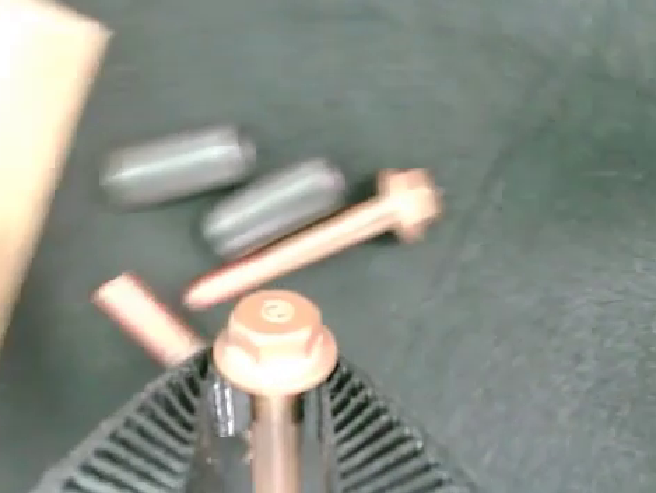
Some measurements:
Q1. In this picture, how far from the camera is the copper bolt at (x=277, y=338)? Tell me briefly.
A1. 4.5 inches.

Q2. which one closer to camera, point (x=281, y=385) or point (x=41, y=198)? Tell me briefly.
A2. Closer: point (x=281, y=385)

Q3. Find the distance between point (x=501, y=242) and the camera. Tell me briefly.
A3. Estimated at 7.1 inches.

